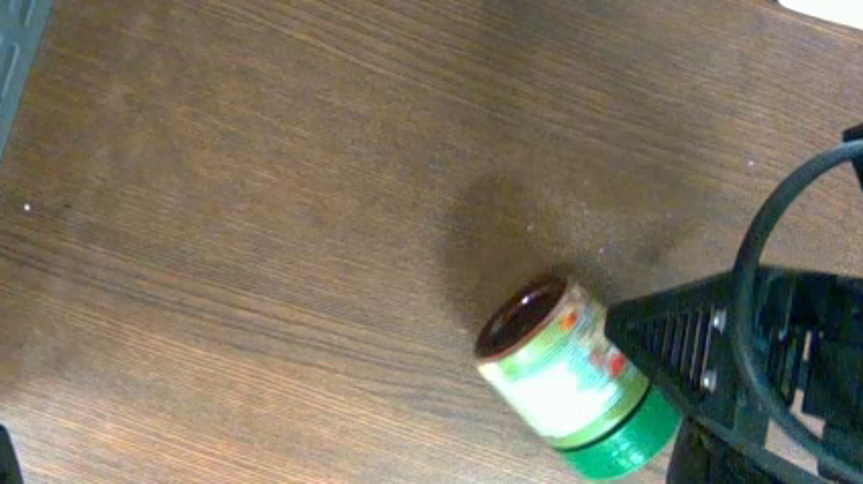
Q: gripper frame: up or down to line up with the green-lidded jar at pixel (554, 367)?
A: down
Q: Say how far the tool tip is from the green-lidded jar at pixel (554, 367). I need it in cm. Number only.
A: 23.3
